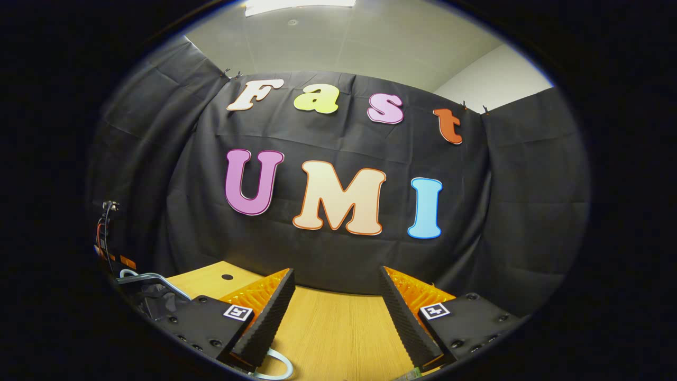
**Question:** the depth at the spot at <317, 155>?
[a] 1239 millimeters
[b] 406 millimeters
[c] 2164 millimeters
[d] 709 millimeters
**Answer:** [d]

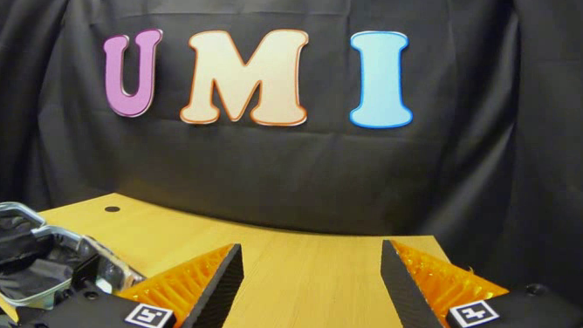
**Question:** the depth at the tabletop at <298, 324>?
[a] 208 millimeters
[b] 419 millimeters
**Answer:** [b]

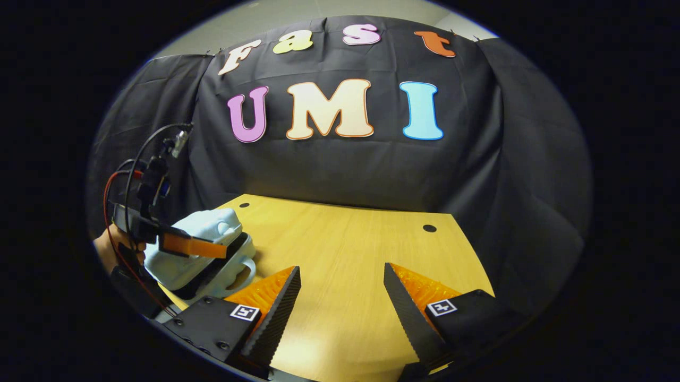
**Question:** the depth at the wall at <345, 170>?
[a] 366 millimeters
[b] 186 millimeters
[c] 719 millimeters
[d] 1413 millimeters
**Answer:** [c]

